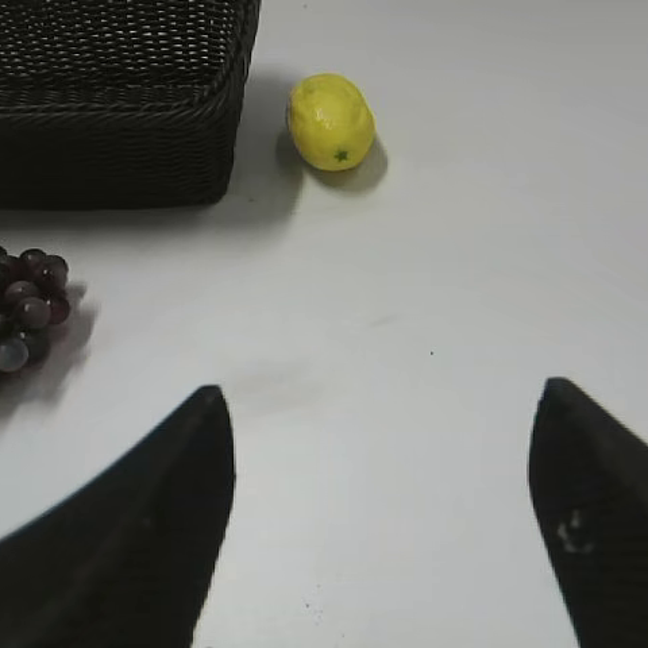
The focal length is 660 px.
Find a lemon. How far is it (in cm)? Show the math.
Position in the image: (331, 122)
Endpoints: (307, 77), (353, 169)
Span in pixels = sqrt((353 - 307)**2 + (169 - 77)**2) = 103 px
True span ~ 7.7 cm
Depth = focal length * true span / span in pixels = 660 * 7.7 / 103 = 49.3 cm
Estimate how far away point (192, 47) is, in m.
0.571
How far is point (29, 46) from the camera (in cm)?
58.3
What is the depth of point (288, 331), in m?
0.431
